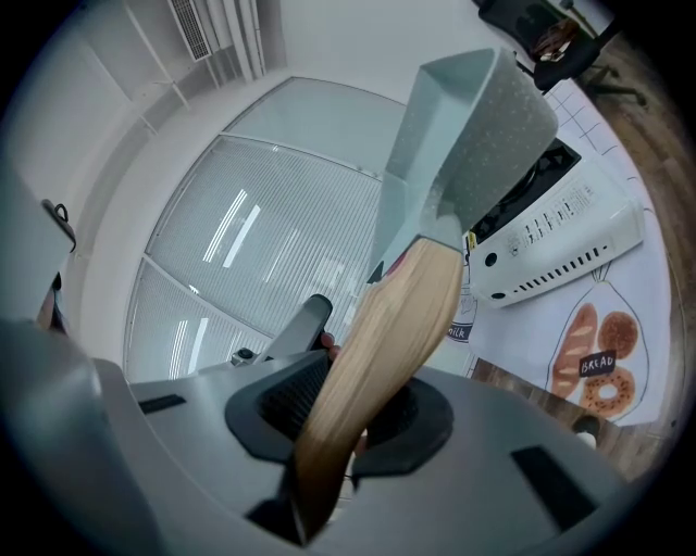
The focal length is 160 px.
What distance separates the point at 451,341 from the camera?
33.4cm

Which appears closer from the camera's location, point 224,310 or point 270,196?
point 224,310

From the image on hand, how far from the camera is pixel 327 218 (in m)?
0.87

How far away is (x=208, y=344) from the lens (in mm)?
719

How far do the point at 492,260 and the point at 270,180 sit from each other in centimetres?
111.5

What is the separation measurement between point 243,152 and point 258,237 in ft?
2.35

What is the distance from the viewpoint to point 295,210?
0.86 metres

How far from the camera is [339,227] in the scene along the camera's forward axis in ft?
2.84

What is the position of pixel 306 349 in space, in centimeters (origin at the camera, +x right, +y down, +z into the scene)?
(-3.5, 6.1, 12.9)

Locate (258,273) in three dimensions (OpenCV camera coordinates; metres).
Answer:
(-0.468, -0.013, 0.803)

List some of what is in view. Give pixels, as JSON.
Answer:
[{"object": "stove", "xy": [556, 244]}, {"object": "handle", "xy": [382, 348]}, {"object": "pan", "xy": [469, 121]}]

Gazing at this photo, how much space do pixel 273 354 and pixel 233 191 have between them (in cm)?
115.2

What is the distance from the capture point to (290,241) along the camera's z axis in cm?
83.7

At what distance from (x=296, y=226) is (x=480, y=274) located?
2.748 ft

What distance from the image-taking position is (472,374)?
2.748 ft

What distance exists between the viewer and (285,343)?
0.411 ft

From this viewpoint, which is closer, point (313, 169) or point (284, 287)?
point (284, 287)
